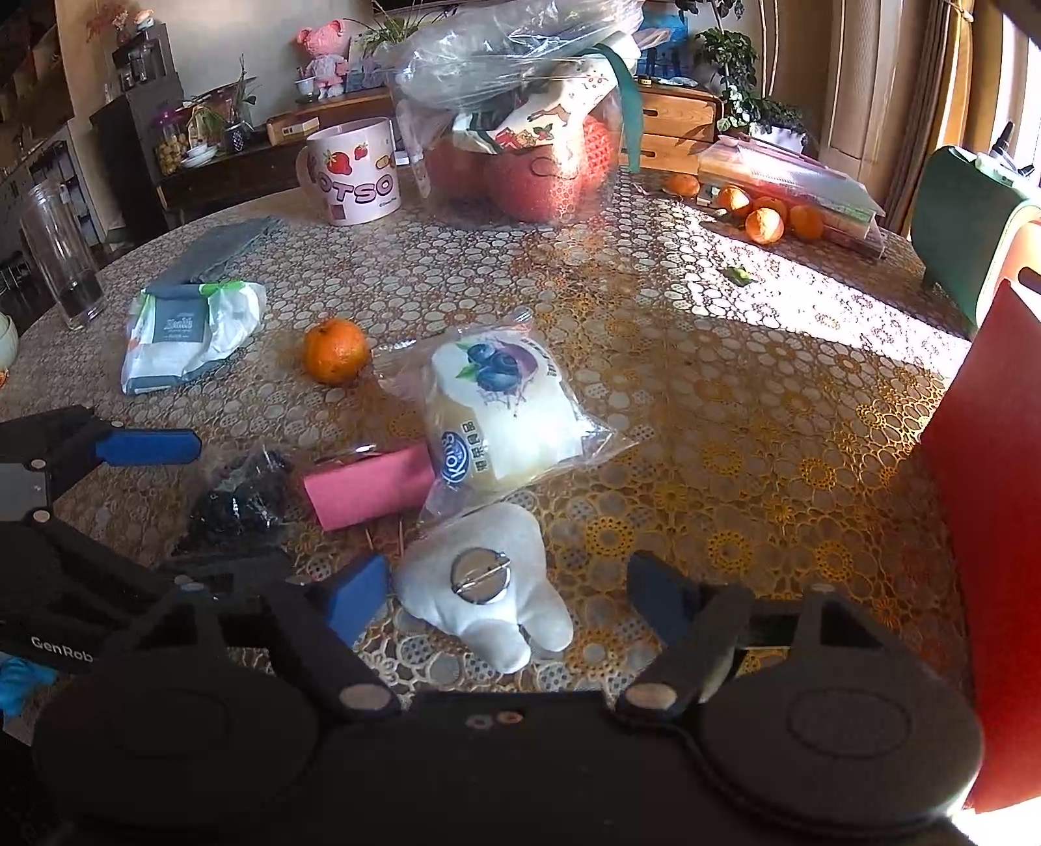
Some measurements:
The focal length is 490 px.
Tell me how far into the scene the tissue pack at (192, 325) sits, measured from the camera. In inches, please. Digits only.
10.2

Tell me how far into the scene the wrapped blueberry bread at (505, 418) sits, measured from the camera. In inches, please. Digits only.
6.7

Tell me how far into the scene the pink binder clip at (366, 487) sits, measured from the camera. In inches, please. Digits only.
7.0

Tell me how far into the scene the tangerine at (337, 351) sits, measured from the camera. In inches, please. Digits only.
9.2

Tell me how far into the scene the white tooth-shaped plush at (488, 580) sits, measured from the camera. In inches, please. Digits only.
5.7

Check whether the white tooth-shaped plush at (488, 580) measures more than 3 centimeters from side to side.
Yes

